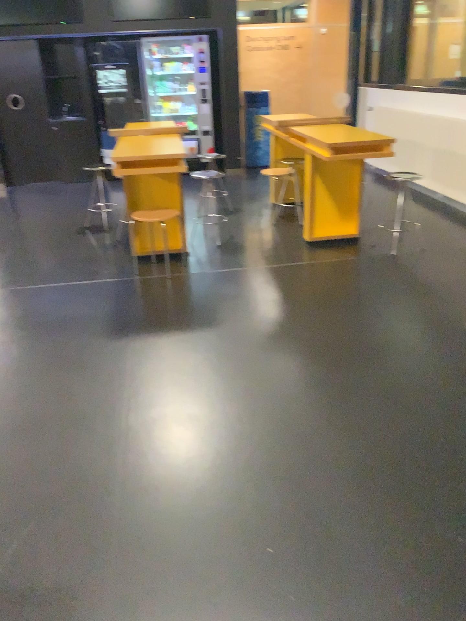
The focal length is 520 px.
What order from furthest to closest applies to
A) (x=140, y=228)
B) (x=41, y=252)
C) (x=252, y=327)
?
(x=41, y=252) → (x=140, y=228) → (x=252, y=327)

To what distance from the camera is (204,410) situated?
2361 millimetres

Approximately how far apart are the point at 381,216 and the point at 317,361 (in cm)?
236

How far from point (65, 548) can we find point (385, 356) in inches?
69.5

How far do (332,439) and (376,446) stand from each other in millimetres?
174

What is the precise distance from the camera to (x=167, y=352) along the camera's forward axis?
287 centimetres

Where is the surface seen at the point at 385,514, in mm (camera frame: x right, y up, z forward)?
(526, -720, 1765)

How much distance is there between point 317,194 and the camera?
430cm

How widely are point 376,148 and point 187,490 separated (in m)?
2.82

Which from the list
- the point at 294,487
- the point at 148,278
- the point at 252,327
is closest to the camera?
the point at 294,487

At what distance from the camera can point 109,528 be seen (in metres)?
1.75

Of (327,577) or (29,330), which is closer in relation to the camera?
(327,577)

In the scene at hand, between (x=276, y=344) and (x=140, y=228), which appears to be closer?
(x=276, y=344)

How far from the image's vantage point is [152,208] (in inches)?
164

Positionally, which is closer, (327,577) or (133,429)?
(327,577)

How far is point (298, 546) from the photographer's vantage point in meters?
1.67

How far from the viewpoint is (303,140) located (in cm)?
410

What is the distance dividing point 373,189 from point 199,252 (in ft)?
5.79

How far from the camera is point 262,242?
456 cm

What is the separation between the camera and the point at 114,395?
2494mm

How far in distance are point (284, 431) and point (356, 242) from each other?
8.57 feet

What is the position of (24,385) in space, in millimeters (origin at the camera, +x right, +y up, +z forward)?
(-1045, -413, 2598)

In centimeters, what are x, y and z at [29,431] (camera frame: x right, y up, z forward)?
(-89, -56, 225)
